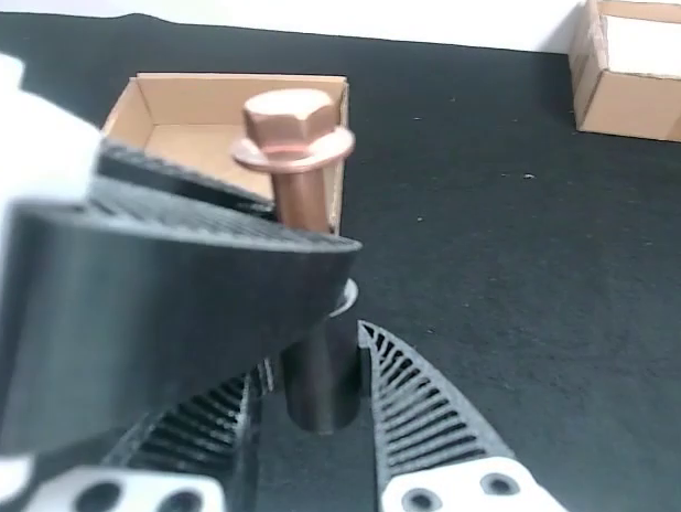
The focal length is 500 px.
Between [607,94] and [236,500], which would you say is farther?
[607,94]

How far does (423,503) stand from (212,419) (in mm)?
41

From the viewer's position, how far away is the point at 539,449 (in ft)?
0.769

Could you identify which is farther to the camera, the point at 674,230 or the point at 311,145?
the point at 674,230

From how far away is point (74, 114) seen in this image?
1.364ft

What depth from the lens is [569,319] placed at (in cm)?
27.7

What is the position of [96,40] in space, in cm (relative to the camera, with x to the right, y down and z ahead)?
(-23.7, -20.9, 48.8)

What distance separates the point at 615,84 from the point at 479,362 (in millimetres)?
224

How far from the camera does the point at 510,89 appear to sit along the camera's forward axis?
0.413 metres

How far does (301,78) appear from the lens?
361mm

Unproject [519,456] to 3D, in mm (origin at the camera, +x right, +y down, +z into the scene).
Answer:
(84, 94, 233)

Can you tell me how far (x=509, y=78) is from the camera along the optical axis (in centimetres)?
42.4

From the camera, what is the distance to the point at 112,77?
17.63 inches

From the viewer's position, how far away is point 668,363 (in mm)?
257

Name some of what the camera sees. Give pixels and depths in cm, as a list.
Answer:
- upright black sleeve (317, 390): 12.1 cm
- bolt (292, 155): 9.6 cm

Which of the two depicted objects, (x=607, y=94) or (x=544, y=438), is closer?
(x=544, y=438)

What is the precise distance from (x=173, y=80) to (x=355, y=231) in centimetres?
17.7

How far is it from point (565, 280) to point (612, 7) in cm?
25.3
